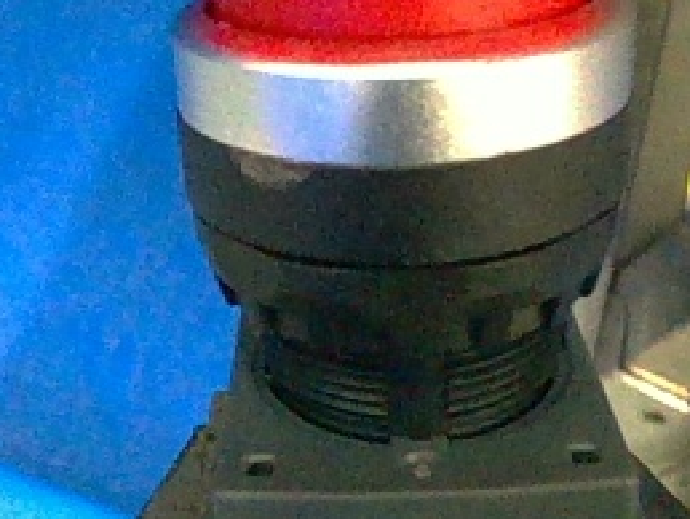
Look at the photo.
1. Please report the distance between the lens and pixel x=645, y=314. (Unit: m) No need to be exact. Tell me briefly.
It's 0.38m away.
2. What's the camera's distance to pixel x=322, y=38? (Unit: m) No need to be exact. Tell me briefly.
It's about 0.07m away.
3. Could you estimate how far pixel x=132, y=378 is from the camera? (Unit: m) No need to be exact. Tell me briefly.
Roughly 0.36m from the viewpoint.
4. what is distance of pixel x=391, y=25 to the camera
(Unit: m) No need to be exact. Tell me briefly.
Roughly 0.07m.
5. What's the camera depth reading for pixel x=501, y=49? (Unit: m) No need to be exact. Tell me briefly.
0.07m or so.
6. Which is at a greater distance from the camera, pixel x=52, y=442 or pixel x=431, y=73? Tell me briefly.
Pixel x=52, y=442 lies farther out.
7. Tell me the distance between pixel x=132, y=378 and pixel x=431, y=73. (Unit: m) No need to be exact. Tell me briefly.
Around 0.31m, point to point.
